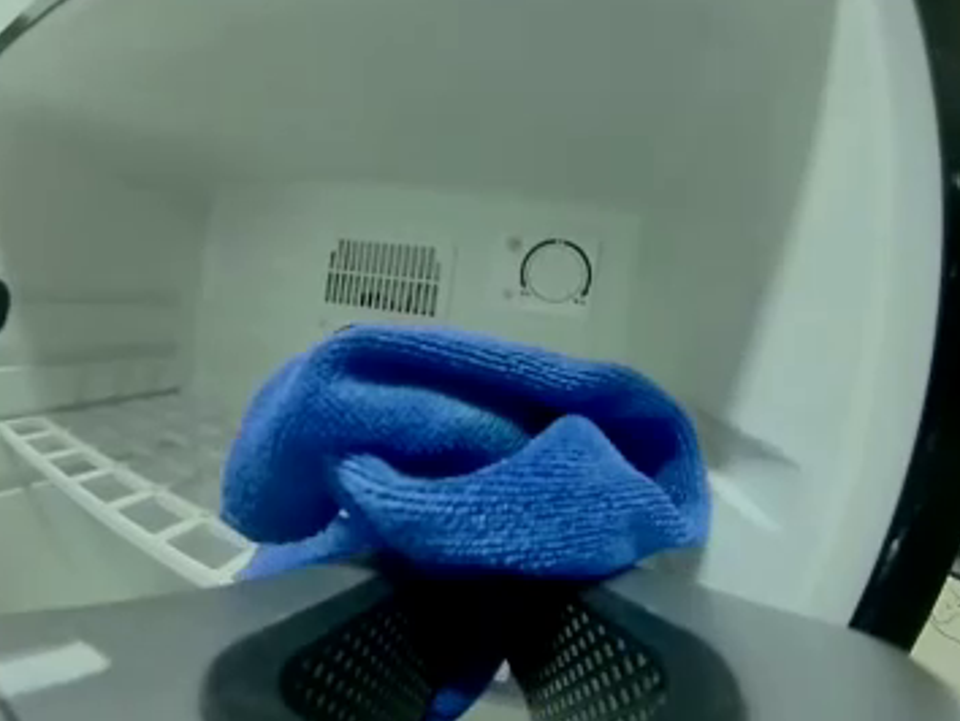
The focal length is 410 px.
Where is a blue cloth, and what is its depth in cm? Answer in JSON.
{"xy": [465, 456], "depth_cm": 7.9}
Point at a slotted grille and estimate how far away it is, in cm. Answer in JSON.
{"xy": [386, 277], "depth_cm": 28.0}
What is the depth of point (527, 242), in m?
0.258
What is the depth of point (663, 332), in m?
0.165
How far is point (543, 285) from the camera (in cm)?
25.7
